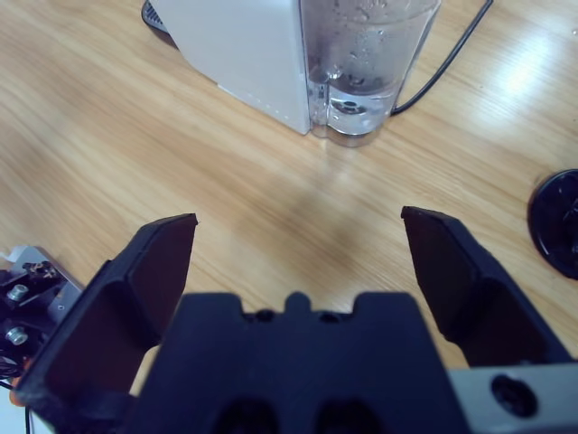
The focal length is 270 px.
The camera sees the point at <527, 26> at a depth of 29 cm.
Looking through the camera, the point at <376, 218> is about 27 cm away.
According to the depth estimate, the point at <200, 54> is 28 cm from the camera.
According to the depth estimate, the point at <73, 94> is 34 cm from the camera.
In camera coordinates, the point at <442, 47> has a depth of 30 cm.
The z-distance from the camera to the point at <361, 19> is 14 cm.
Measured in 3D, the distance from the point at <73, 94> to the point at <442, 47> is 45 cm.
